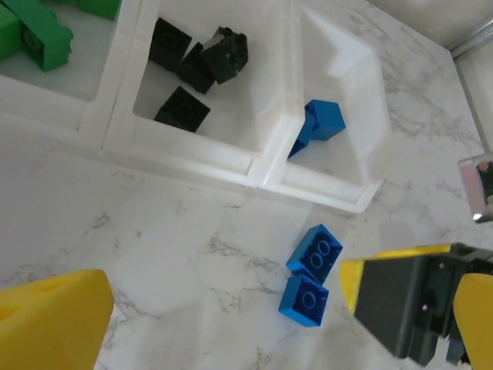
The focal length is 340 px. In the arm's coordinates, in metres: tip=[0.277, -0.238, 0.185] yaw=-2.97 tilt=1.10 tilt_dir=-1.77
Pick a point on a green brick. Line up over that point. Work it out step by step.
Green brick: at (46, 39)
Spot straight below the gripper: (131, 324)
Offset right in the picture ≈ -0.097 m
Offset up in the picture ≈ 0.168 m
Picture right, in the arm's axes = (cos(yaw), sin(yaw)) = (cos(-2.97), sin(-2.97)) = (-0.985, -0.171)
Picture up, in the arm's axes = (-sin(yaw), cos(yaw)) = (0.171, -0.985)
Move = offset right · picture right + offset up · picture up = -0.097 · (-0.985, -0.171) + 0.168 · (0.171, -0.985) = (0.124, -0.149) m
Target = tip + move = (0.277, -0.238) + (0.124, -0.149) = (0.401, -0.387) m
Distance to move = √(0.124² + (-0.149)²) = 0.194 m
Lined up before moving (within 0.02 m)? 0.194 ≥ 0.02, so no
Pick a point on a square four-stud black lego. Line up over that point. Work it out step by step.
Square four-stud black lego: at (182, 111)
Spot straight below the gripper: (131, 324)
Offset right in the picture ≈ 0.002 m
Offset up in the picture ≈ 0.158 m
Picture right, in the arm's axes = (cos(yaw), sin(yaw)) = (cos(-2.97), sin(-2.97)) = (-0.985, -0.171)
Picture up, in the arm's axes = (-sin(yaw), cos(yaw)) = (0.171, -0.985)
Move = offset right · picture right + offset up · picture up = 0.002 · (-0.985, -0.171) + 0.158 · (0.171, -0.985) = (0.025, -0.156) m
Target = tip + move = (0.277, -0.238) + (0.025, -0.156) = (0.302, -0.394) m
Distance to move = √(0.025² + (-0.156)²) = 0.158 m
Lined up before moving (within 0.02 m)? 0.158 ≥ 0.02, so no
